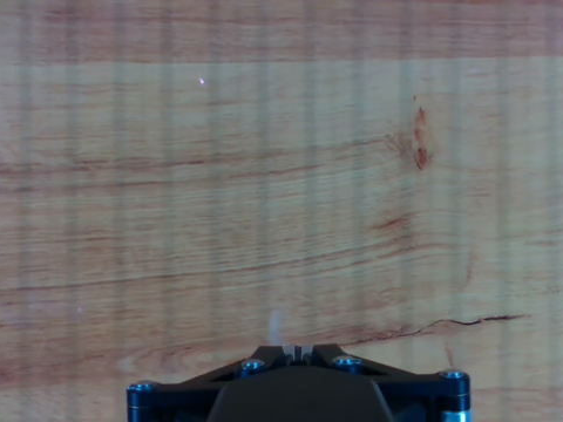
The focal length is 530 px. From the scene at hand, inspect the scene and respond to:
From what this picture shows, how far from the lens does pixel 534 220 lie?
43.3 cm

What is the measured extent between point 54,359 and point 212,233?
0.169m

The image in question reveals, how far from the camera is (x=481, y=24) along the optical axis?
439mm

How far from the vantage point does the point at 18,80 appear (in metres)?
0.459

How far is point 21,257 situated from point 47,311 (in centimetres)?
5.0

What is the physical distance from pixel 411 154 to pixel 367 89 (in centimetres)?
6.5

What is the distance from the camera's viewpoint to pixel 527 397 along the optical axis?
0.430 m

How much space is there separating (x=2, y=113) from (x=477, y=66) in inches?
15.77

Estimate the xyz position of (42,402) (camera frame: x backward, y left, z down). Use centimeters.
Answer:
(-45.1, 20.0, 16.1)

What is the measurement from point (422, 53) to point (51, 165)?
1.070 feet

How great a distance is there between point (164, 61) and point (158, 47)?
13 millimetres

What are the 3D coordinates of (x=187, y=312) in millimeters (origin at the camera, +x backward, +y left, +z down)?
(-447, 79, 85)

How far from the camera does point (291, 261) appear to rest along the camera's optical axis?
444 mm

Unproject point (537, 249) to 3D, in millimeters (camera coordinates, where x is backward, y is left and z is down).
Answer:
(-432, -212, 32)

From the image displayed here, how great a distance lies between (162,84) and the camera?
0.453 meters

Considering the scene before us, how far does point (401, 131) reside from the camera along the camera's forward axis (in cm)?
44.1

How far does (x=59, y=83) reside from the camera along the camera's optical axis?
1.501 ft

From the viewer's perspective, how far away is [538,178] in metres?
0.434
